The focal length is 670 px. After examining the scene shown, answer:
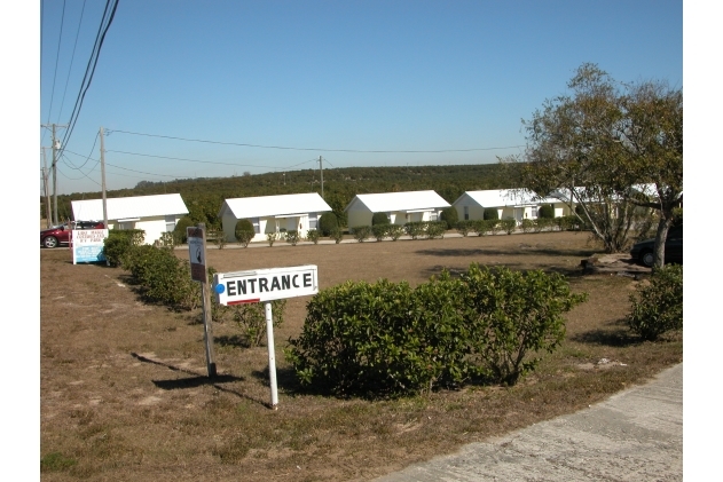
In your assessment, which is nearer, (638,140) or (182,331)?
(182,331)

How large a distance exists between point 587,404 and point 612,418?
41cm

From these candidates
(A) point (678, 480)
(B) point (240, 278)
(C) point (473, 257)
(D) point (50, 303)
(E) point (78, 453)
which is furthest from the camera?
(C) point (473, 257)

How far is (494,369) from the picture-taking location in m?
7.53

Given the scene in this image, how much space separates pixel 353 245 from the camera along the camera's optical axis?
42438 mm

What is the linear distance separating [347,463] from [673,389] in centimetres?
350

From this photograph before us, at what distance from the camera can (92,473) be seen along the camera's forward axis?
16.2 feet

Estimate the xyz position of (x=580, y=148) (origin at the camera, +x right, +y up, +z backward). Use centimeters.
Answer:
(647, 274, -1978)

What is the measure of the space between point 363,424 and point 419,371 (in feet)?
3.44

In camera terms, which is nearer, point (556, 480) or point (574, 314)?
point (556, 480)

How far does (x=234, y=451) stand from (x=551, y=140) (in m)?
21.2

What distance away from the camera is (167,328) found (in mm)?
12641

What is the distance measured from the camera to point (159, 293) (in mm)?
15711

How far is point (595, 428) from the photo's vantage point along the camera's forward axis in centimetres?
526

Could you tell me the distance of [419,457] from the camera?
473cm

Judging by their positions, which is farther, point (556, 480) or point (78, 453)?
point (78, 453)

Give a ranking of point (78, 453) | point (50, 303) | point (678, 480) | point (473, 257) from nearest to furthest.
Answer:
1. point (678, 480)
2. point (78, 453)
3. point (50, 303)
4. point (473, 257)

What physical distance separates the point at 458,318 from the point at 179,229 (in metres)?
45.5

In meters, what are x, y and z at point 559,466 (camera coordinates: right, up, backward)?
(1.33, -1.51, -4.48)

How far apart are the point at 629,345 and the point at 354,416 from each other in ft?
18.5

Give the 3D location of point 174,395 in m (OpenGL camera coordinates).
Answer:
(-2.12, -1.75, -7.58)

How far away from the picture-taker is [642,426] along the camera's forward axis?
527 centimetres

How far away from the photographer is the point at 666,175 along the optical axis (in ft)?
53.0
